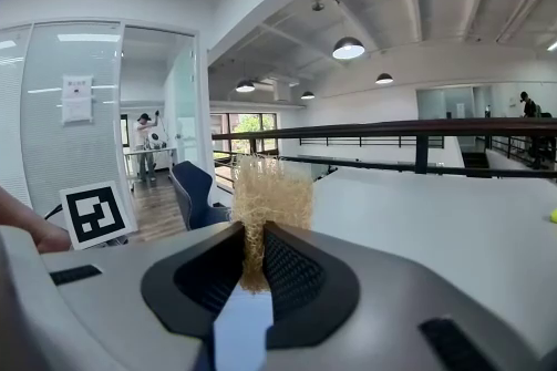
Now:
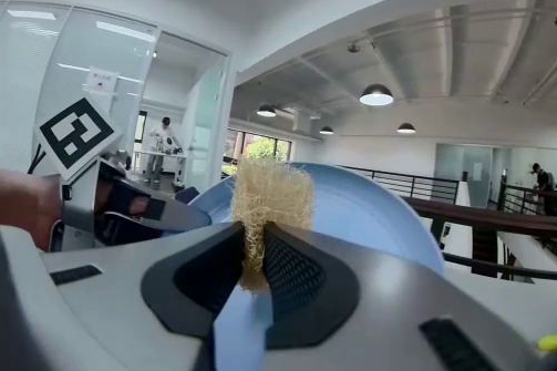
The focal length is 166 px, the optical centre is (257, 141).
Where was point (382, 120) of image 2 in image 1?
[359, 75]
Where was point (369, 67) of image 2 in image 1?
[337, 24]
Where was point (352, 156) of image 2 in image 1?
[337, 115]
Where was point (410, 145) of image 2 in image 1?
[390, 95]
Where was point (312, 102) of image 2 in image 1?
[288, 69]
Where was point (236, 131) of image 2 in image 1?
[219, 113]
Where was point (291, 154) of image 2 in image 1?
[278, 125]
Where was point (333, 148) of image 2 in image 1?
[317, 111]
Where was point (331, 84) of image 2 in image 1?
[303, 48]
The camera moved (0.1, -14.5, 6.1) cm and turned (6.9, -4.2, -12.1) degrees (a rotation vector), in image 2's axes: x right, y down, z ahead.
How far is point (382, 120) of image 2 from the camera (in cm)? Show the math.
Match in image 1: (359, 75)
Lens distortion: too large to triangulate
Depth ≈ 539.3 cm
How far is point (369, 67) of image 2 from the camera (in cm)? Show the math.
Match in image 1: (337, 24)
Lens distortion: too large to triangulate
Depth ≈ 363.9 cm
